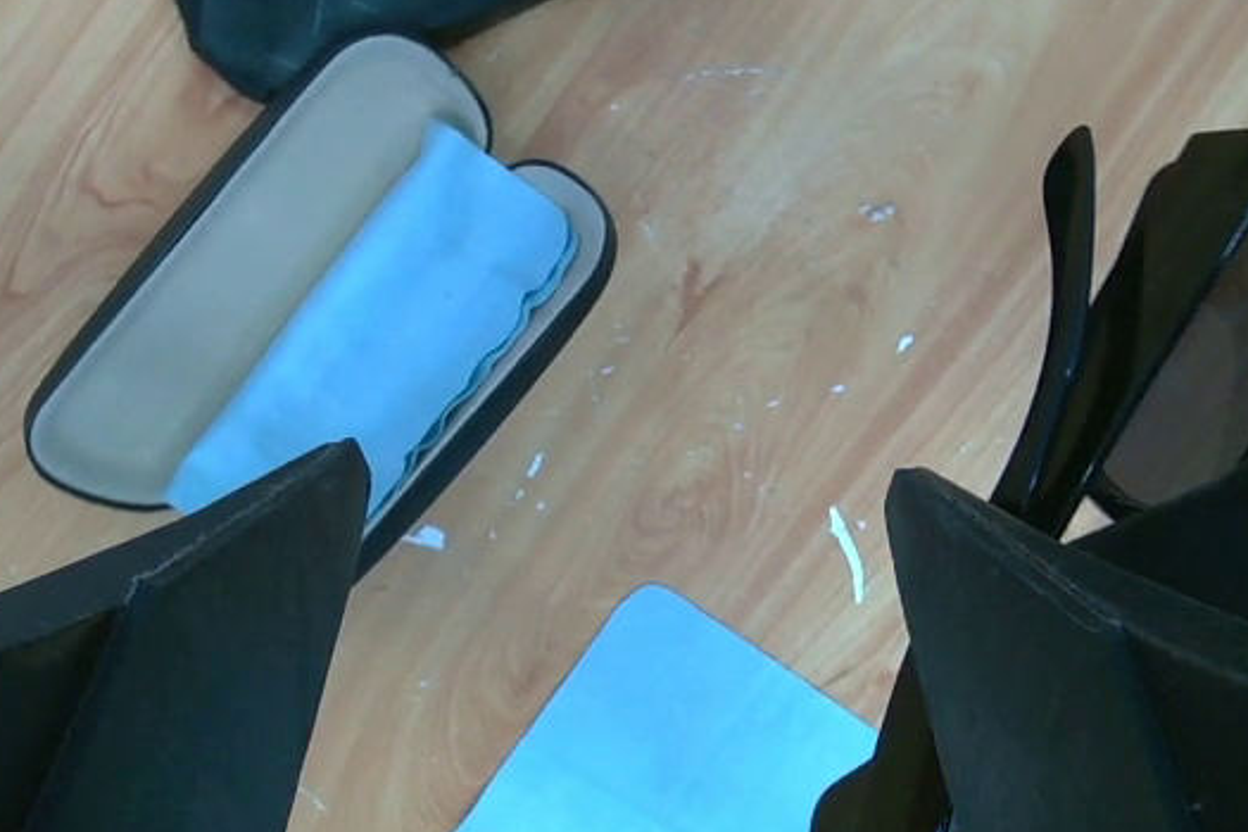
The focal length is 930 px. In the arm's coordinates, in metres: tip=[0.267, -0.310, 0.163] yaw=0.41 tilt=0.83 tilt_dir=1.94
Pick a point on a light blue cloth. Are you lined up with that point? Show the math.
Light blue cloth: pixel (662, 788)
Where the gripper would land if it went straight down: (607, 393)
Gap right in the picture: about 0.020 m
Gap up in the picture: about -0.132 m
Picture right, in the arm's axes = (cos(yaw), sin(yaw)) = (cos(0.41), sin(0.41)) = (0.917, 0.399)
Picture up, in the arm's axes = (-sin(yaw), cos(yaw)) = (-0.399, 0.917)
Move = gap right * picture right + gap up * picture up = 0.020 * (0.917, 0.399) + (-0.132) * (-0.399, 0.917) = (0.071, -0.113) m
Target = tip + move = (0.267, -0.310) + (0.071, -0.113) = (0.338, -0.423) m
Length of the move = sqrt(0.071^2 + (-0.113)^2) = 0.133 m
Lined up (within 0.02 m)? 0.133 >= 0.02, so no
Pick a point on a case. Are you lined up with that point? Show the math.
Case: pixel (186, 324)
Where the gripper would land if it went straight down: (607, 393)
Gap right in the picture: about -0.120 m
Gap up in the picture: about 0.020 m
Picture right, in the arm's axes = (cos(yaw), sin(yaw)) = (cos(0.41), sin(0.41)) = (0.917, 0.399)
Picture up, in the arm's axes = (-sin(yaw), cos(yaw)) = (-0.399, 0.917)
Move = gap right * picture right + gap up * picture up = -0.120 * (0.917, 0.399) + 0.020 * (-0.399, 0.917) = (-0.118, -0.030) m
Target = tip + move = (0.267, -0.310) + (-0.118, -0.030) = (0.149, -0.340) m
Length of the move = sqrt((-0.118)^2 + (-0.030)^2) = 0.122 m
Lined up (within 0.02 m)? 0.122 >= 0.02, so no
